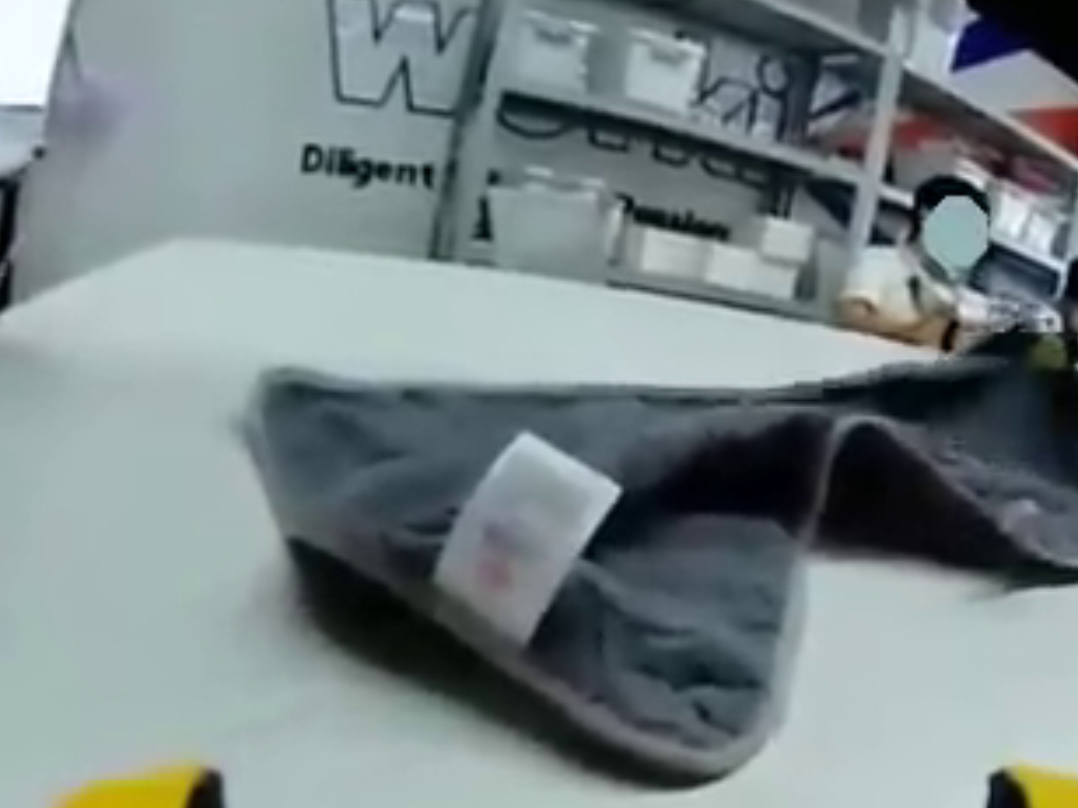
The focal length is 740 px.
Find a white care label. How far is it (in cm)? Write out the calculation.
Position in the image: (523, 533)
Edges: (471, 612), (569, 455)
Size in pixels = sqrt((569 - 471)^2 + (612 - 455)^2) = 185 px
True size ≈ 4.6 cm
Distance from the camera = focal length * true size / size in pixels = 740 * 4.6 / 185 = 18.4 cm
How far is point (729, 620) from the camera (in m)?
0.235
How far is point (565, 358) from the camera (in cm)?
63.3
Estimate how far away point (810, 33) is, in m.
2.555
